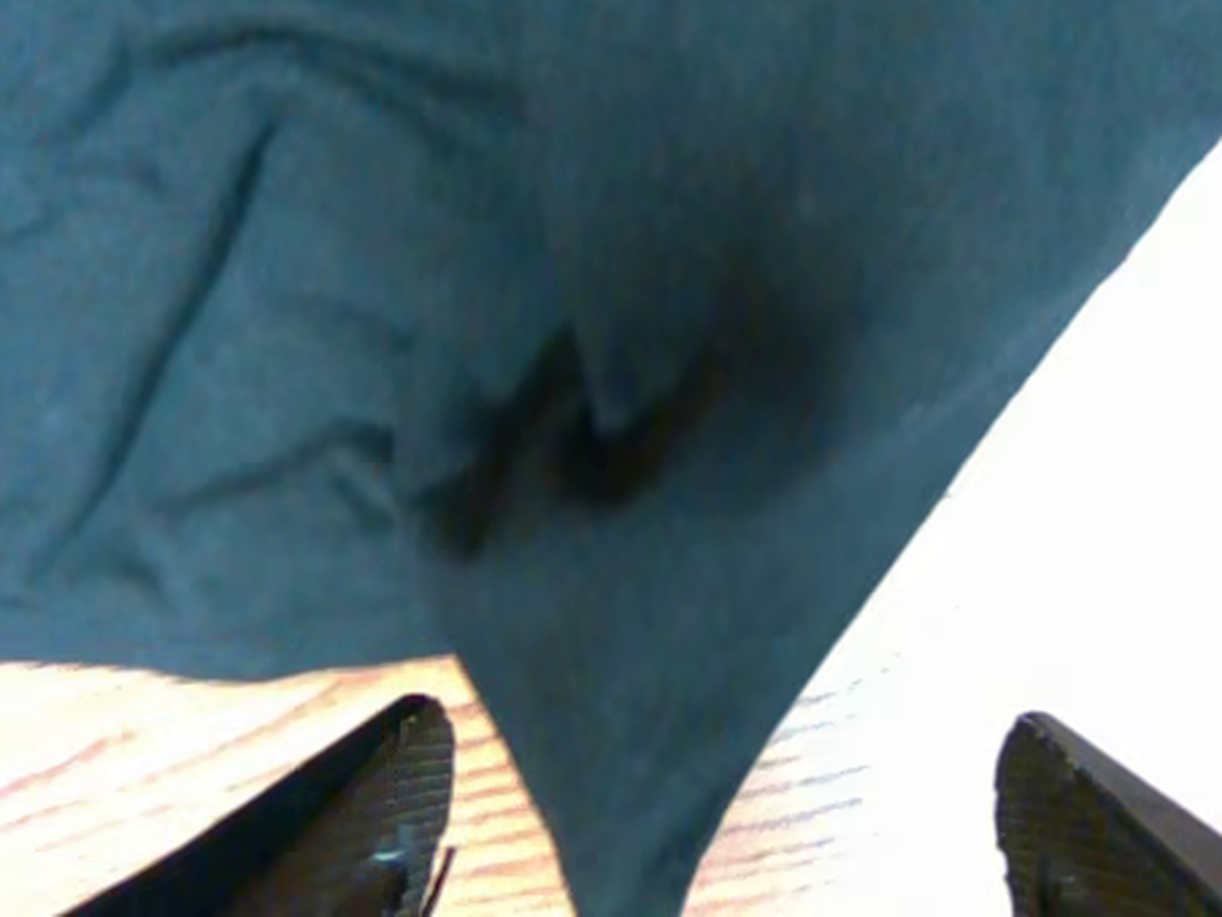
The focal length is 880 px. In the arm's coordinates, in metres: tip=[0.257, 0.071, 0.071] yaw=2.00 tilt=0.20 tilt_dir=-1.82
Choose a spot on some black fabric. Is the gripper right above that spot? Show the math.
Black fabric: at (477, 290)
Spot straight below the gripper: (783, 506)
Gap right in the picture ≈ -0.059 m
Gap up in the picture ≈ 0.035 m
Picture right, in the arm's axes = (cos(yaw), sin(yaw)) = (cos(2.00), sin(2.00)) = (-0.416, 0.909)
Picture up, in the arm's axes = (-sin(yaw), cos(yaw)) = (-0.909, -0.416)
Move = gap right × picture right + gap up × picture up = -0.059 × (-0.416, 0.909) + 0.035 × (-0.909, -0.416) = (-0.007, -0.068) m
Target = tip + move = (0.257, 0.071) + (-0.007, -0.068) = (0.250, 0.003) m
Length of the move = √((-0.007)² + (-0.068)²) = 0.068 m
Lined up (within 0.02 m)? 0.068 ≥ 0.02, so no
